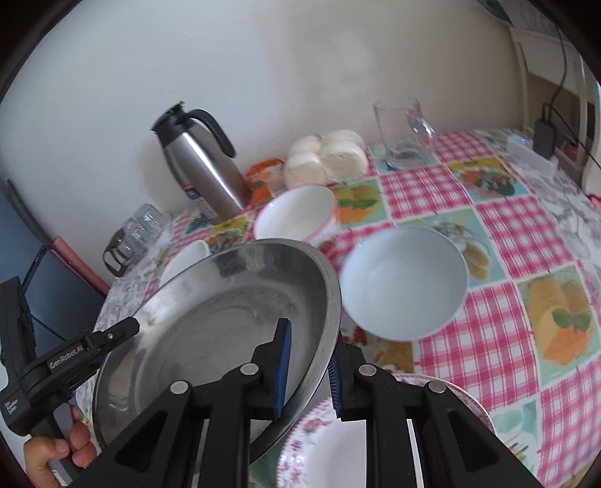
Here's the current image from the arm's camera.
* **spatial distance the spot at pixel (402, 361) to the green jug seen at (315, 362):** not in the image
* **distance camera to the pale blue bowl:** 21 cm
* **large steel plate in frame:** true
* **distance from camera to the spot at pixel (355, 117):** 43 cm
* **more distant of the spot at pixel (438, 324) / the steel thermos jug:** the steel thermos jug
